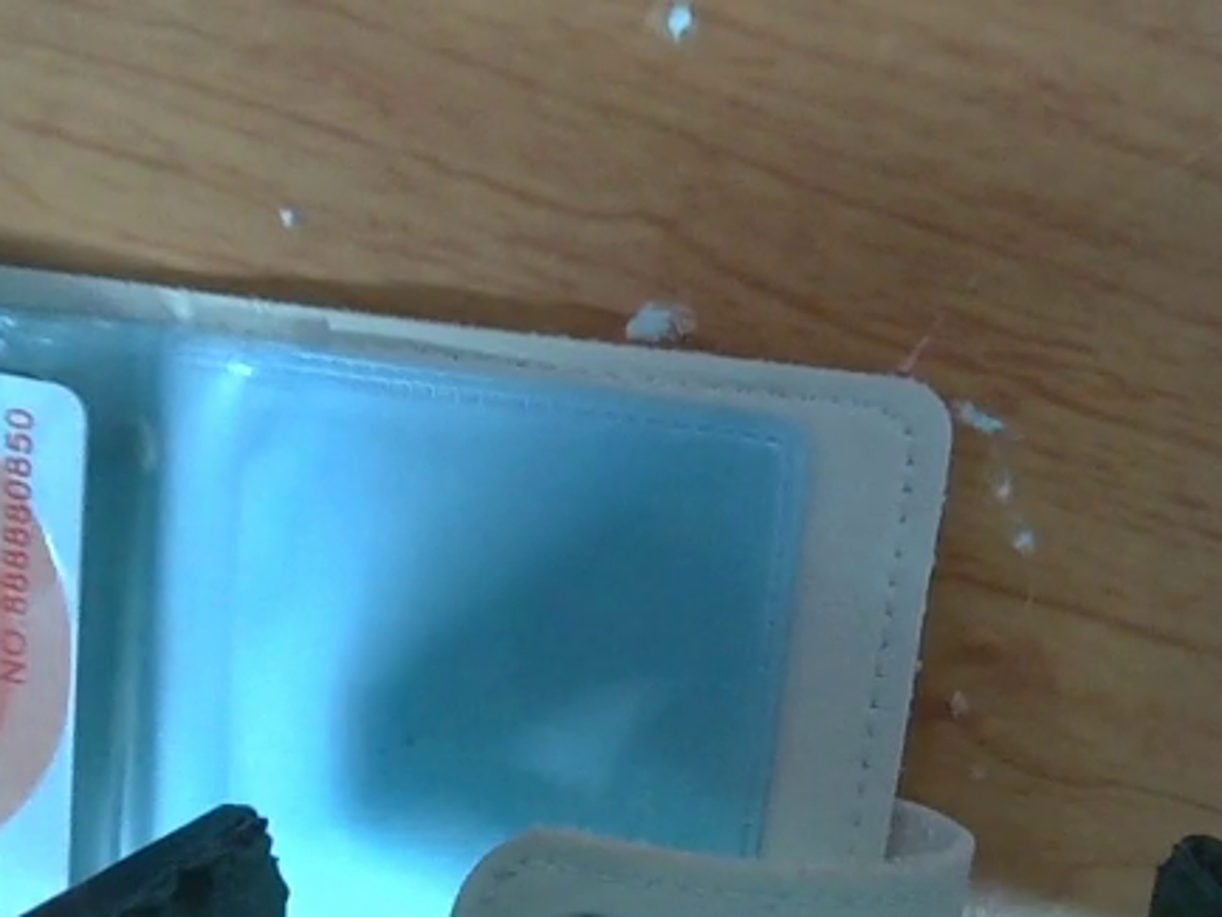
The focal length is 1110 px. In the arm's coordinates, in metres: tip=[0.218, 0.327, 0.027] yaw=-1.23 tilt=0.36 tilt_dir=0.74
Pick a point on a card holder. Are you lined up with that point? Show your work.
Card holder: at (543, 624)
Where the gripper would land: (724, 870)
Error right in the image ≈ -0.017 m
Error up in the image ≈ 0.020 m
Image right, in the arm's axes = (cos(yaw), sin(yaw)) = (cos(-1.23), sin(-1.23)) = (0.334, -0.942)
Image up, in the arm's axes = (-sin(yaw), cos(yaw)) = (0.942, 0.334)
Move = error right × image right + error up × image up = -0.017 × (0.334, -0.942) + 0.020 × (0.942, 0.334) = (0.013, 0.023) m
New position = tip + move = (0.218, 0.327) + (0.013, 0.023) = (0.231, 0.350) m
Distance to move = √(0.013² + 0.023²) = 0.026 m
Lined up (within 0.02 m)? 0.026 ≥ 0.02, so no
